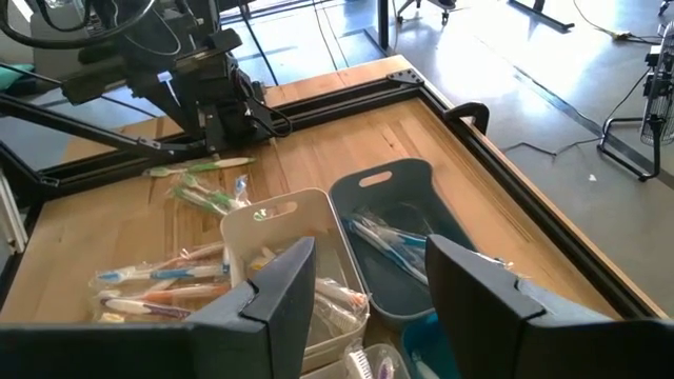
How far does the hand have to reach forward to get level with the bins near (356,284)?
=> 20.5 centimeters
